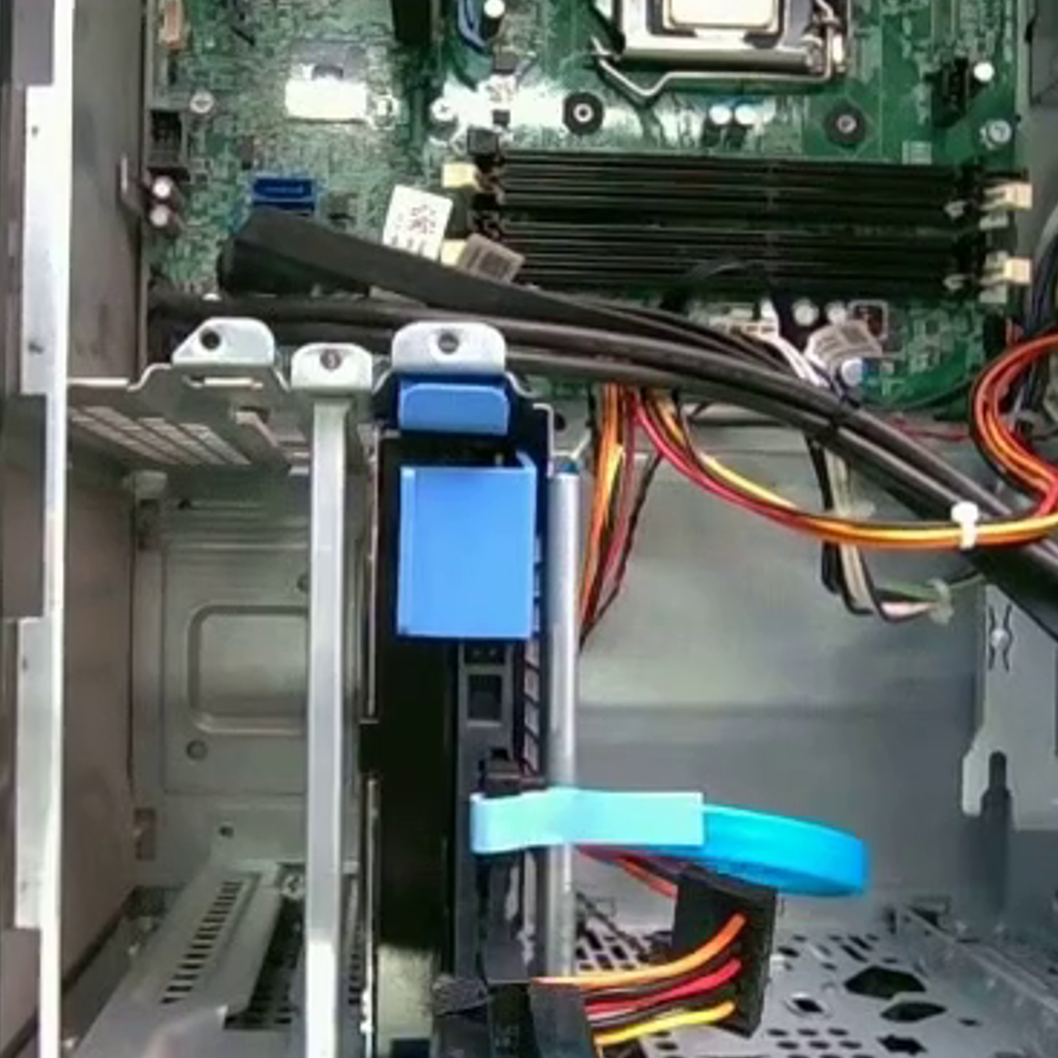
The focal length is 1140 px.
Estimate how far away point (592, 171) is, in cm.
31.2
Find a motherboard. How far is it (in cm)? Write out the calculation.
Location: (618, 85)
Endpoints: (151, 136), (1016, 136)
Size in pixels = 1016 - 151 = 865 px
Real size ≈ 24.2 cm
Depth = focal length · real size / size in pixels = 1140 · 24.2 / 865 = 31.9 cm
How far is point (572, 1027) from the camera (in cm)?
13.4
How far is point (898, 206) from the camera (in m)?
0.32
